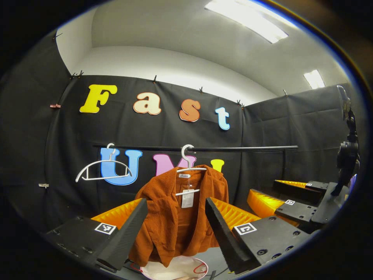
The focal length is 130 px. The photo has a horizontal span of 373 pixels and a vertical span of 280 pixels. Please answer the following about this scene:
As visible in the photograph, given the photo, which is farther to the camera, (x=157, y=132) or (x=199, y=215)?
(x=157, y=132)

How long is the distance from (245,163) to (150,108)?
1.056 metres

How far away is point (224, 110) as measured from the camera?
1.247 m

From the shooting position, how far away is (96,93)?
31.09 inches

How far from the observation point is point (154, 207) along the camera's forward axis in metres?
0.330

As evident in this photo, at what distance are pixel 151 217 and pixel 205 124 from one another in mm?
966

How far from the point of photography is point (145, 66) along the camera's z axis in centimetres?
157.2

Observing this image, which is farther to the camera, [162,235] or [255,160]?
[255,160]

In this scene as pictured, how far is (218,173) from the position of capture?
1.552 ft

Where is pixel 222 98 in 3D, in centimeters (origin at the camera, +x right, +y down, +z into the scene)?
(42.2, -54.1, 131.2)

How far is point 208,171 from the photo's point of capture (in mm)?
450

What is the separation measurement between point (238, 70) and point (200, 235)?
9.886 feet

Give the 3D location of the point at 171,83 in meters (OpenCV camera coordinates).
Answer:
(-0.139, -0.661, 1.151)

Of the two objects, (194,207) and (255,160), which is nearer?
(194,207)

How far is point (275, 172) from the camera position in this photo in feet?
2.740

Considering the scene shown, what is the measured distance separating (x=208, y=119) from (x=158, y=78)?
0.715 m

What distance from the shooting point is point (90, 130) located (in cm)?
72.9

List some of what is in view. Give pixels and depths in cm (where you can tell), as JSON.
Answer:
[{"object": "rust-orange jacket", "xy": [177, 217], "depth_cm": 33.4}, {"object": "empty white hanger", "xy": [103, 169]}, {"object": "black rail", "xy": [239, 148]}]
